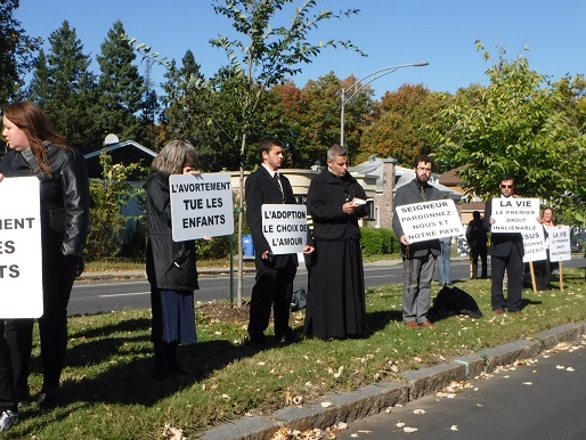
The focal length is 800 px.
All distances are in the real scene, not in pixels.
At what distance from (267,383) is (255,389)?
9.1 inches

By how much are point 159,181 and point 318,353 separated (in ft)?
7.43

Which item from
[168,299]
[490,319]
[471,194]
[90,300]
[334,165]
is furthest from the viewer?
[471,194]

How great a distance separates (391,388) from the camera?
257 inches

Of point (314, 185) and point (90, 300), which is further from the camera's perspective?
point (90, 300)

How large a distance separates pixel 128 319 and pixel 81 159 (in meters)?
4.62

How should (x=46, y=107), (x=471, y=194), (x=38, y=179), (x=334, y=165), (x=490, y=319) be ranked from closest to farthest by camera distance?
1. (x=38, y=179)
2. (x=334, y=165)
3. (x=490, y=319)
4. (x=471, y=194)
5. (x=46, y=107)

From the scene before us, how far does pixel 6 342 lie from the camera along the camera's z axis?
466 cm

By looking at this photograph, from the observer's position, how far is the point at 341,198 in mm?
8295

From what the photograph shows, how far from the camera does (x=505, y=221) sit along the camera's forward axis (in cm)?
1173

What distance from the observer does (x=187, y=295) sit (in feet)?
20.0

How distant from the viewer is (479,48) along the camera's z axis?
18.1m

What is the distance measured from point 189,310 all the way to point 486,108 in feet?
40.8

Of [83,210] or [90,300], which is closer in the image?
[83,210]

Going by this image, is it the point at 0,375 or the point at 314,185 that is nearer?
the point at 0,375

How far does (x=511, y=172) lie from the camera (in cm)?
1711

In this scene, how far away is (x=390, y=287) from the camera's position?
55.6ft

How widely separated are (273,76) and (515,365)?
452 cm

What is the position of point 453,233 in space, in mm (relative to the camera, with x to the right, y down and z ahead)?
(1905, 161, 9717)

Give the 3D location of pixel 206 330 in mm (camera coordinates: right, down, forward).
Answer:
(-956, 1223, 8800)

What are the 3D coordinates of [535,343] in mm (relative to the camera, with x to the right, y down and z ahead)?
(2772, 1424, 9351)

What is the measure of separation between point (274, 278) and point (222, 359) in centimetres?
111

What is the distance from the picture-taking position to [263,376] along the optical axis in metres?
6.32
